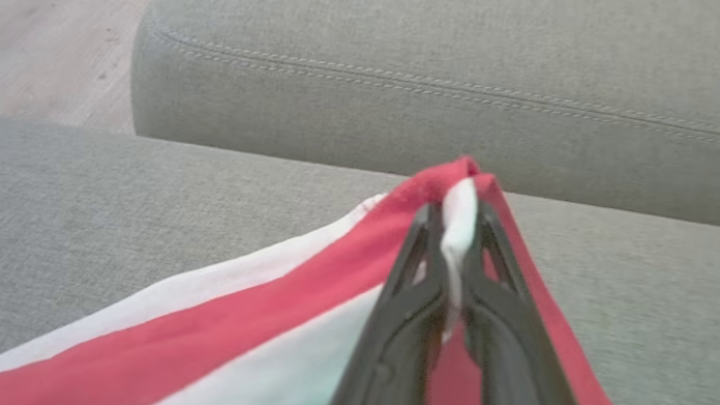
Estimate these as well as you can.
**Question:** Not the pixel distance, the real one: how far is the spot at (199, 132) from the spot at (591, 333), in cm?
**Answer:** 30.1 cm

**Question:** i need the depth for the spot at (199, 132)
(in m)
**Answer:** 0.383 m

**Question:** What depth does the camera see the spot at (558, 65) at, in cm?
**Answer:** 31.4 cm

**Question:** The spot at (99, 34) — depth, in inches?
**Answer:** 36.8 in

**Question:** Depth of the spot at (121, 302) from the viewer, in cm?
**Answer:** 19.0 cm

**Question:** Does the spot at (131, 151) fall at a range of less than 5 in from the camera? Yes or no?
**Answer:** No

